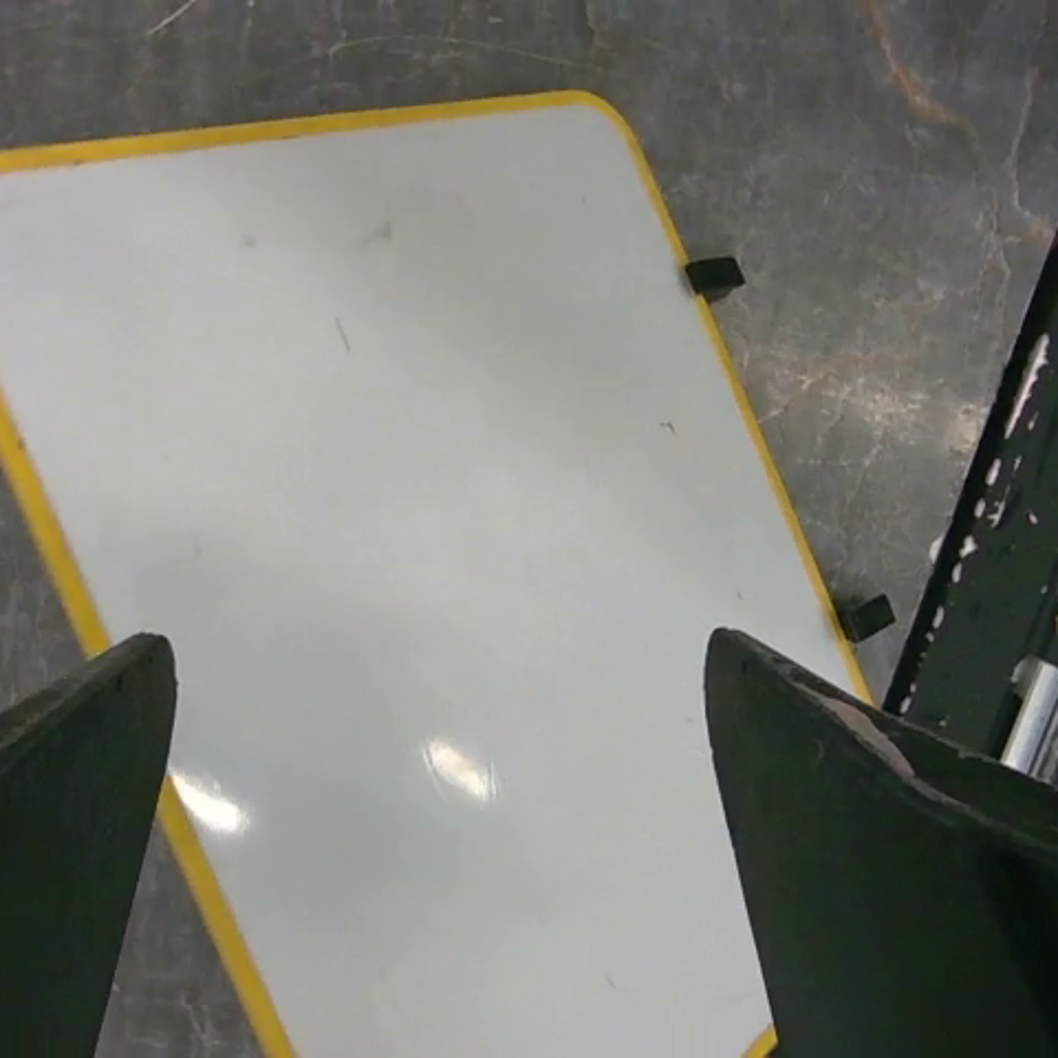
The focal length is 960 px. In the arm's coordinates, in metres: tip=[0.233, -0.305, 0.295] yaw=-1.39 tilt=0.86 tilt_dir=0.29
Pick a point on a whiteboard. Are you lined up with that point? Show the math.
Whiteboard: at (344, 362)
Where the gripper would land if lowered straight down: (501, 576)
Error right in the image ≈ -0.047 m
Error up in the image ≈ 0.067 m
Image right, in the arm's axes = (cos(yaw), sin(yaw)) = (cos(-1.39), sin(-1.39)) = (0.180, -0.984)
Image up, in the arm's axes = (-sin(yaw), cos(yaw)) = (0.984, 0.180)
Move = error right × image right + error up × image up = -0.047 × (0.180, -0.984) + 0.067 × (0.984, 0.180) = (0.057, 0.058) m
Goal = tip + move = (0.233, -0.305) + (0.057, 0.058) = (0.290, -0.247) m
Distance to move = √(0.057² + 0.058²) = 0.081 m
Lined up (within 0.02 m)? 0.081 ≥ 0.02, so no
